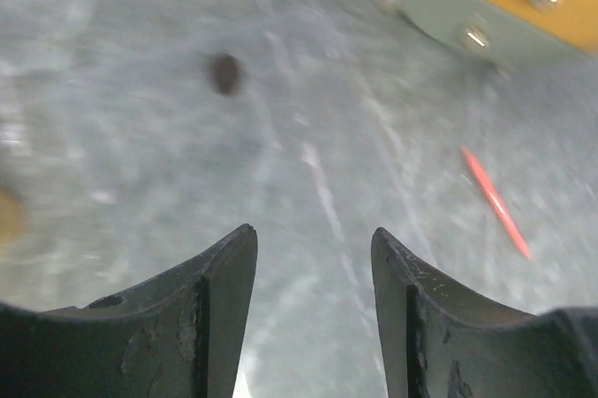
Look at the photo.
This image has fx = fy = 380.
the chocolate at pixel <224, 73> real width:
30 millimeters
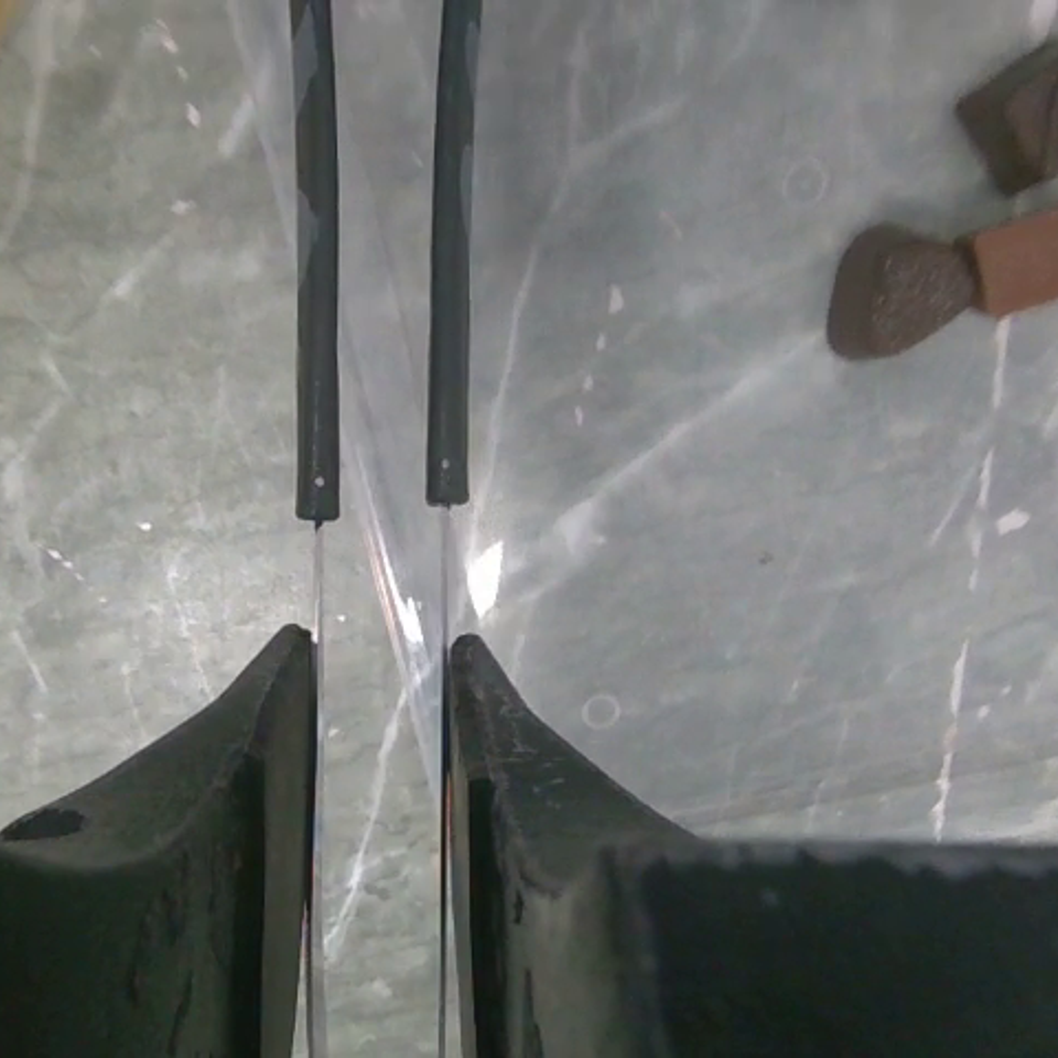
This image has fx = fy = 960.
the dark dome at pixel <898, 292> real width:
29 millimeters
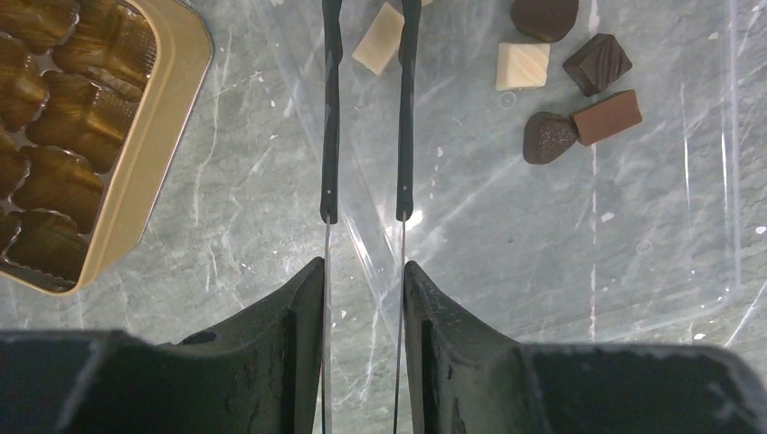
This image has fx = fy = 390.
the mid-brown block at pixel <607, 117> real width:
22 millimeters
